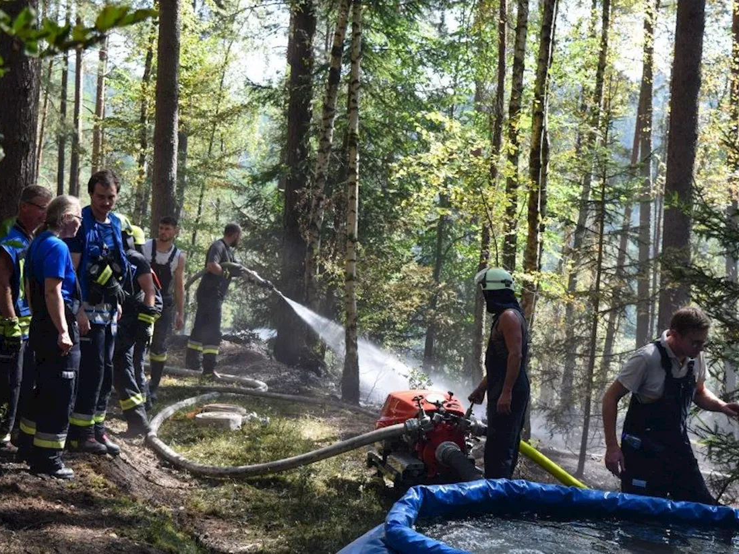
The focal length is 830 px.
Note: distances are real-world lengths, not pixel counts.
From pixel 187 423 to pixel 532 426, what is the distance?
88.3 ft

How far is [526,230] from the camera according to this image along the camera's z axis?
781 inches

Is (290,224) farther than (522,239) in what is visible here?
No

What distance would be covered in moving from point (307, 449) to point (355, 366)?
18.6ft

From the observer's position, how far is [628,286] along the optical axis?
19.9 metres

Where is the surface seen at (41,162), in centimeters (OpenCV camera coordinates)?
(-1692, -590, 4232)

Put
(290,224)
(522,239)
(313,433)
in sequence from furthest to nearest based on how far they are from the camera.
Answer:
(522,239) > (290,224) > (313,433)

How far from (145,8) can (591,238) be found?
2518 centimetres

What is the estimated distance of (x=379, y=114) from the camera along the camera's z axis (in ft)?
73.6

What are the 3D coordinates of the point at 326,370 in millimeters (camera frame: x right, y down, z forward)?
(-937, 2011, 17781)

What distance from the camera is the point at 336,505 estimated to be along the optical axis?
24.1ft

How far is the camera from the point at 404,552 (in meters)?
3.89

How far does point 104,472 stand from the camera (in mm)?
6812

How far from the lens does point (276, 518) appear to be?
693 cm

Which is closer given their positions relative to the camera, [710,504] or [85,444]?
[710,504]

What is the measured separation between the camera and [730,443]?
7730 mm

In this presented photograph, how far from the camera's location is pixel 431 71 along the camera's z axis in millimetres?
24590

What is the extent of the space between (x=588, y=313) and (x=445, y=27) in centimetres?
1132

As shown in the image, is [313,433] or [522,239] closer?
[313,433]

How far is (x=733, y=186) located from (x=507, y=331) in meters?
17.1

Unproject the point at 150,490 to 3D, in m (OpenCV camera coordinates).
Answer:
(-1.87, 1.82, 6.99)

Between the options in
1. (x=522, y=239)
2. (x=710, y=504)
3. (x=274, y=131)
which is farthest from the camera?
(x=274, y=131)

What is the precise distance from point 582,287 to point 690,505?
94.9 feet
